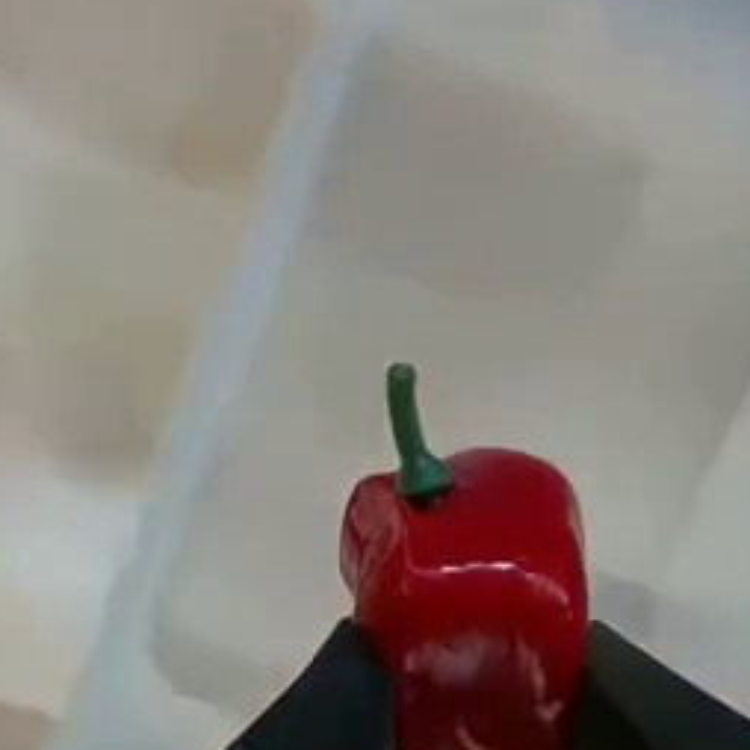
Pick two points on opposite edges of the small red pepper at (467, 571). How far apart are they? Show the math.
Actual size ≈ 2.4 cm
Edge pixels: (347, 580), (583, 564)
Apparent size = √((583 − 347)² + (580 − 564)²) = 237 px
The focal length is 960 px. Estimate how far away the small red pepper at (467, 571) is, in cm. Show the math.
Distance = focal length × actual size ÷ apparent size = 960 × 2.4 ÷ 237 = 9.7 cm
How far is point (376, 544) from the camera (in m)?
0.097
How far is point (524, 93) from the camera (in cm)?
20.0
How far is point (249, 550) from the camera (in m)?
0.213
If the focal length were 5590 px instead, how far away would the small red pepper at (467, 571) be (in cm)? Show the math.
Distance = focal length × actual size ÷ apparent size = 5590 × 2.4 ÷ 237 = 56.6 cm
